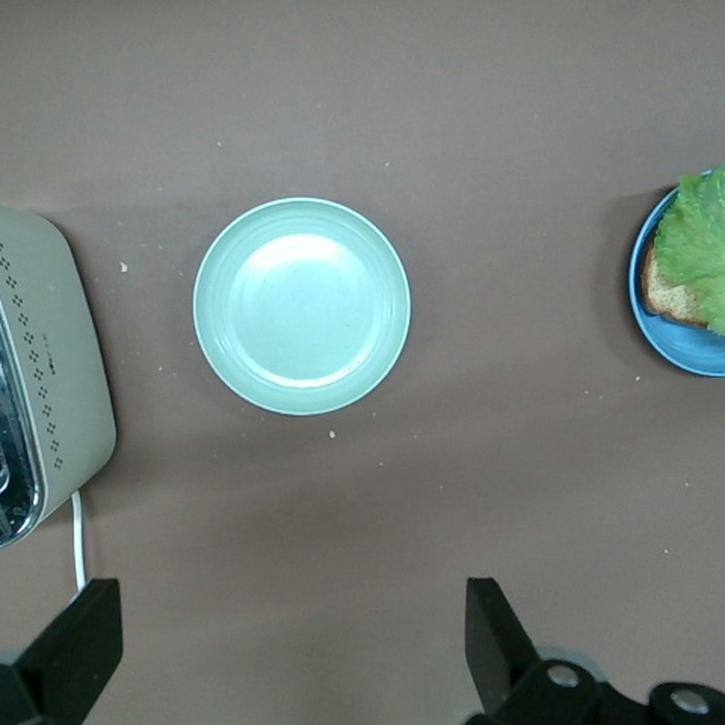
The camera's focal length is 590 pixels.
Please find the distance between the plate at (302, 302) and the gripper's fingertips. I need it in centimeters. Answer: 41.0
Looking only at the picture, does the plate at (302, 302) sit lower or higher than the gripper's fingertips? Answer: higher
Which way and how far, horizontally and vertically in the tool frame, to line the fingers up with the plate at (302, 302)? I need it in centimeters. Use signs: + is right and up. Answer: -1.8, 9.0
